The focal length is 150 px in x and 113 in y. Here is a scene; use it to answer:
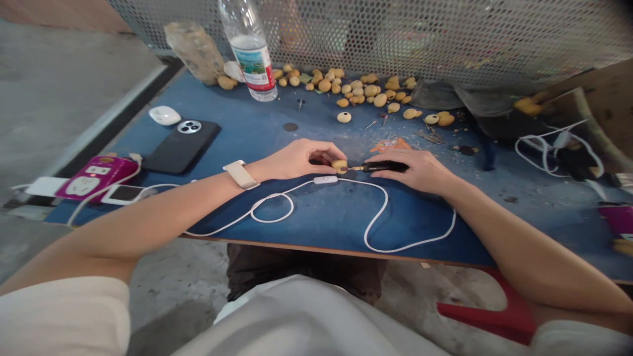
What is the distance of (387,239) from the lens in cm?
25.3

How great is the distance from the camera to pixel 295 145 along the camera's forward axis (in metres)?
0.239

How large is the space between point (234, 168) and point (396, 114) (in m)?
0.406

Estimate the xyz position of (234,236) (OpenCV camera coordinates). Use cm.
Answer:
(-12.7, 12.1, 24.7)

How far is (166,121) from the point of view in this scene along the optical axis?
31.5 cm

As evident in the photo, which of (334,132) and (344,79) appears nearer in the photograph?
(334,132)

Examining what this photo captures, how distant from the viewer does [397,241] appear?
25.3 cm

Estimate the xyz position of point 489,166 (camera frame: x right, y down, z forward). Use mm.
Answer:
(368, -37, 322)

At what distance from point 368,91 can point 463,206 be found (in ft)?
1.266

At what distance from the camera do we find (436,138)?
35.6cm

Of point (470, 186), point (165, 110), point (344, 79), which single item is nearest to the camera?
point (470, 186)

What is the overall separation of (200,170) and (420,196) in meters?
0.424

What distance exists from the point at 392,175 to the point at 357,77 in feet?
1.303

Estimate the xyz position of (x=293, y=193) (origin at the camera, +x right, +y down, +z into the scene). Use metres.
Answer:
(-0.037, 0.032, 0.280)

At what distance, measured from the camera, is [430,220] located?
0.902ft

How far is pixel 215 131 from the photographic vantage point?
32.5cm

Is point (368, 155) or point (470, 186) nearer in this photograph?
point (470, 186)

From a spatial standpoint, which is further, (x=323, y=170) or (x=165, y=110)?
(x=165, y=110)

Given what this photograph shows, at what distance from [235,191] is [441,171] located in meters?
0.318

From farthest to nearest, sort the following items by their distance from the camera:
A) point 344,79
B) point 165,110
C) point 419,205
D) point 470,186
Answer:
1. point 344,79
2. point 165,110
3. point 419,205
4. point 470,186

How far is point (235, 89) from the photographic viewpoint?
0.396m

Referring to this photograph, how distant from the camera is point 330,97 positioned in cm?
39.4

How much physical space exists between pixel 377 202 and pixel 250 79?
0.415 meters
